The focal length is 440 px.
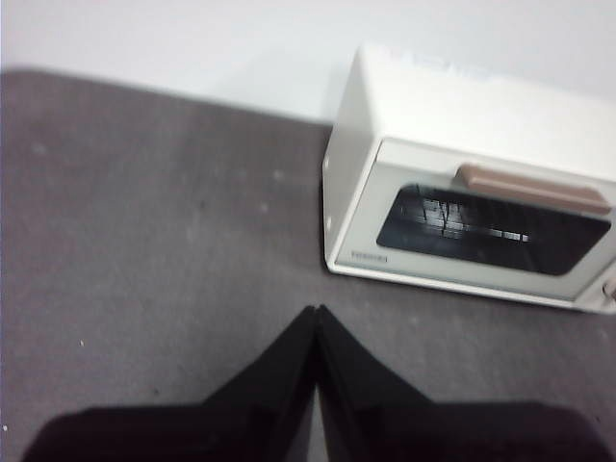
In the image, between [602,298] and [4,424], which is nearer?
[4,424]

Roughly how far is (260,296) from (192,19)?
1.438 feet

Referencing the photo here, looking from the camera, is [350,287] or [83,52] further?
[83,52]

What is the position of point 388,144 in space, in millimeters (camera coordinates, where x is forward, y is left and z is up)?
(369, -62, 73)

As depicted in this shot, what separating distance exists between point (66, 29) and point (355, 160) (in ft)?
1.69

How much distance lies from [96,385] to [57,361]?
41 millimetres

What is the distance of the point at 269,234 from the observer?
0.54m

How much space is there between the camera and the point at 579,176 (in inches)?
15.17

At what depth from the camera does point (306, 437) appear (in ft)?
0.35

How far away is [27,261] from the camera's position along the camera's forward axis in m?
0.43

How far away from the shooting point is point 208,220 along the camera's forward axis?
0.53 meters

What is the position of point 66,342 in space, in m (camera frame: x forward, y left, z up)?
(0.381, 0.216, -0.096)

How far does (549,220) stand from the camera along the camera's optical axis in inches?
17.11

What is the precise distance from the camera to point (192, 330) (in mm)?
418

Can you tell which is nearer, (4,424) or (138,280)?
(4,424)

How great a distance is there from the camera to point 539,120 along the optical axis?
0.45 meters

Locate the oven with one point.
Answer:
(473, 220)

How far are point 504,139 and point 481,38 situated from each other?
364 millimetres
